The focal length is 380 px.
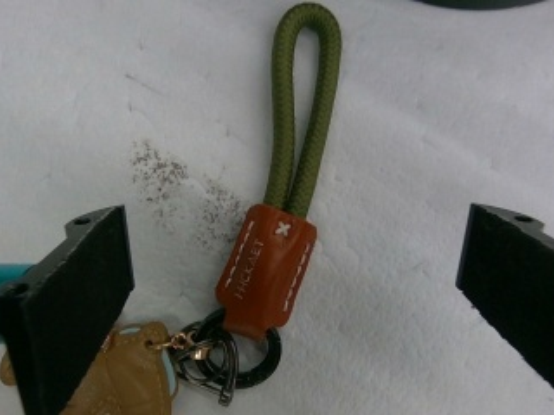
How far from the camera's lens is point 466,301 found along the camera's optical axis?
0.13 m

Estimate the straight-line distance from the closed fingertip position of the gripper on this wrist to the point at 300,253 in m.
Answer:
0.007

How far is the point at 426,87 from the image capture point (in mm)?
130

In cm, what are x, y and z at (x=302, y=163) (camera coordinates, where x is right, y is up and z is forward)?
(0.8, 1.4, 11.9)

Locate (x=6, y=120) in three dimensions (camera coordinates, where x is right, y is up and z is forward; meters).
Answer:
(-0.091, 0.029, 0.120)

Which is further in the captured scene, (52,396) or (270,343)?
(270,343)

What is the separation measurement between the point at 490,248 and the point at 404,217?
43 millimetres

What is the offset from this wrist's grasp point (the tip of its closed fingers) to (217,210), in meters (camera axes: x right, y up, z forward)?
(-0.022, 0.008, 0.011)

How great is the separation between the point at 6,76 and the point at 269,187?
9.7 cm

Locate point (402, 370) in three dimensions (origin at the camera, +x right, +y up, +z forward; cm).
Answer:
(4.1, -5.4, 12.6)

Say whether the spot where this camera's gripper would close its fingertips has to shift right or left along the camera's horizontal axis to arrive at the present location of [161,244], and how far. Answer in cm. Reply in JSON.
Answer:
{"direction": "left", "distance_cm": 4.0}

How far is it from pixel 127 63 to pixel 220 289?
0.08 metres

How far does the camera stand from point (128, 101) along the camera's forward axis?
4.84 inches

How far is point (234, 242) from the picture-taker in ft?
0.38

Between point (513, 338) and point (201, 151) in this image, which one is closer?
point (513, 338)

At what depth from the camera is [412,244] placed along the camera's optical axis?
0.13 m

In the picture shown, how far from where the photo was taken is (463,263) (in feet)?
0.31

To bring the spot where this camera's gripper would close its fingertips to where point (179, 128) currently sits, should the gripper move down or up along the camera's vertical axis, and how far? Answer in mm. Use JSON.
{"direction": "up", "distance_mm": 35}

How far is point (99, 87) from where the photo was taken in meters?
0.12

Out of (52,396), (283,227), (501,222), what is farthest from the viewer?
(283,227)

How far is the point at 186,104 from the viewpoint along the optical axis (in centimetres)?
12.4

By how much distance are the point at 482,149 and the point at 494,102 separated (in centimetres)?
1.6

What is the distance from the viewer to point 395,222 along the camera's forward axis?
0.13 meters

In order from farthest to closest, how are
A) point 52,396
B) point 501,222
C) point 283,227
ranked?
point 283,227 → point 501,222 → point 52,396

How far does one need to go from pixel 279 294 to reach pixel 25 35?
4.75 inches

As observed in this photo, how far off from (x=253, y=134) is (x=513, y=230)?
78 millimetres

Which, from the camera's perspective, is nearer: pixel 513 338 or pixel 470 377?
pixel 513 338
